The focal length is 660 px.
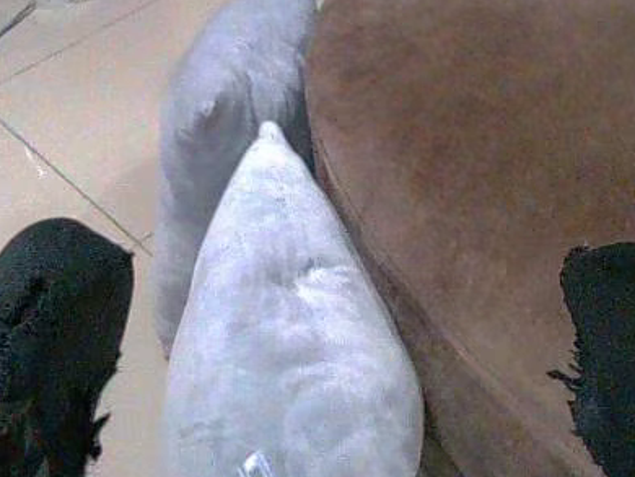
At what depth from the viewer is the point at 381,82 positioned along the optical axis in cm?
42.0

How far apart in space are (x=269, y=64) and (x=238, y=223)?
0.177 meters

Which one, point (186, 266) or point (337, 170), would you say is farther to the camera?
point (186, 266)

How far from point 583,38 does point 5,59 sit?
3.907 feet

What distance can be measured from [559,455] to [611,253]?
217mm

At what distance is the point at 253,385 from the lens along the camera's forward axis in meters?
0.313

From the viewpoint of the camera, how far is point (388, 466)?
0.892 ft

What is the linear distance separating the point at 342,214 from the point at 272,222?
0.159ft

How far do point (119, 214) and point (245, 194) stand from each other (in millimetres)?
575

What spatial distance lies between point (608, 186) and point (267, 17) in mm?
332

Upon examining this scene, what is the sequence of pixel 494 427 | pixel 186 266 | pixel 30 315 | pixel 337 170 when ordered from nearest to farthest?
pixel 30 315 < pixel 494 427 < pixel 337 170 < pixel 186 266

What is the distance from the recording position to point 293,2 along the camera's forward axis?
57.1 cm

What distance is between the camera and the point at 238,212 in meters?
0.400

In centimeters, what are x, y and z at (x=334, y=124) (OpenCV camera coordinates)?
(1.1, -7.5, 42.9)

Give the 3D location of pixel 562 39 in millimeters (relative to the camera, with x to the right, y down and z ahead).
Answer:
(147, -119, 392)

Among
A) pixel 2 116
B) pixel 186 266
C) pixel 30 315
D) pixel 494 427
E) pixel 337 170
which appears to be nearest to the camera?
pixel 30 315

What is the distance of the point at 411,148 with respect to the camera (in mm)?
376

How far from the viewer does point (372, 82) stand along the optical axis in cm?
42.4

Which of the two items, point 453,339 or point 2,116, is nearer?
point 453,339

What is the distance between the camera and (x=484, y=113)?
36.8 centimetres

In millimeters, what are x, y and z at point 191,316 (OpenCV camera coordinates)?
(-73, 45, 386)

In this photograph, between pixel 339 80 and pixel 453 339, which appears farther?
pixel 339 80

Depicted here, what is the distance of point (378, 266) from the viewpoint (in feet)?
1.223
